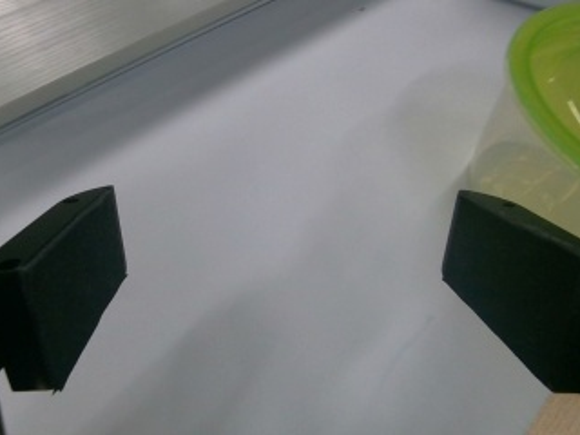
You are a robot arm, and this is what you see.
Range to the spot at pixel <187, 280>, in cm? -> 15.1
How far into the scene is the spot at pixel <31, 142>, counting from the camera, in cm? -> 17.8
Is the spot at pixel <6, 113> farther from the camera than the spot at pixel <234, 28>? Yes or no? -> no
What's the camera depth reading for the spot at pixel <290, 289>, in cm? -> 15.5
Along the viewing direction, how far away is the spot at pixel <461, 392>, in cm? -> 14.2
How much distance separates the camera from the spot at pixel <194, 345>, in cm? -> 13.9
